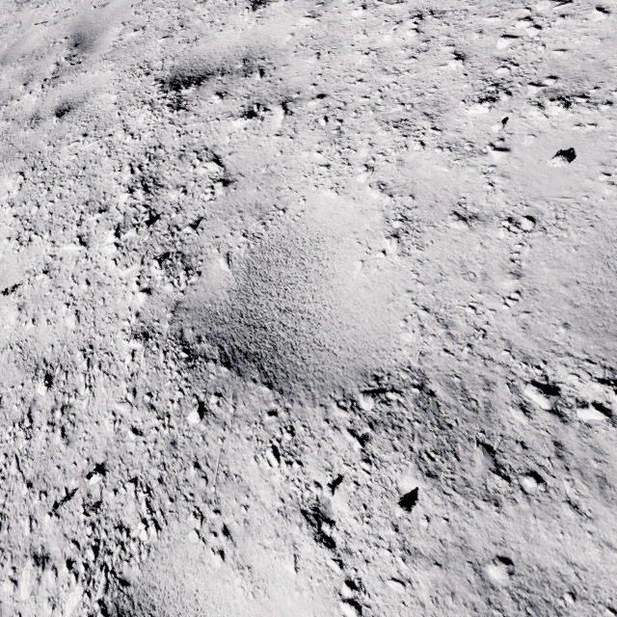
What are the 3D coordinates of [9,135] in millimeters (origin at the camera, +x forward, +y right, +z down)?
(2945, -2858, -1652)

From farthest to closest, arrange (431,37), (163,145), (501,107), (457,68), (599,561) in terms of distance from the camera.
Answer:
(163,145)
(431,37)
(457,68)
(501,107)
(599,561)

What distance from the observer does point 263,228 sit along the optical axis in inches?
60.7

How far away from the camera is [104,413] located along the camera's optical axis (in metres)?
1.43

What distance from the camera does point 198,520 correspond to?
44.7 inches

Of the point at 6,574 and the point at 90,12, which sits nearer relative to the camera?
the point at 6,574

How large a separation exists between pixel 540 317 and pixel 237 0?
338 centimetres

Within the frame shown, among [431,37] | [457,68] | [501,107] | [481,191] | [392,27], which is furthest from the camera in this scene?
[392,27]

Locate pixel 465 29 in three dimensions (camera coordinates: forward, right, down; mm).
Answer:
(1619, 822, -1465)

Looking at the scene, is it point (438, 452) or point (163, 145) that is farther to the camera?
point (163, 145)

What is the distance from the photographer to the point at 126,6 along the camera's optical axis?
3457 mm

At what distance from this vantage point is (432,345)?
1.11 meters

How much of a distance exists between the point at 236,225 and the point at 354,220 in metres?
0.62

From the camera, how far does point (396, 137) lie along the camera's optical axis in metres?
1.50

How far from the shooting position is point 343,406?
113cm

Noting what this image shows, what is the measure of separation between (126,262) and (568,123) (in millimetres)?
2209

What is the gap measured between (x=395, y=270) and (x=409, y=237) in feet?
0.52

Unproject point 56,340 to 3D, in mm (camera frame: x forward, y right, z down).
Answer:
(1701, -1390, 178)

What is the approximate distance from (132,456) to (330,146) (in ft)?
5.69

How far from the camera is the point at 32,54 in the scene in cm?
379

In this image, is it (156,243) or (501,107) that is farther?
(156,243)

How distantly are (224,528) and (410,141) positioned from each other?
1801 millimetres

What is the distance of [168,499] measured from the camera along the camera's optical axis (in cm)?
120
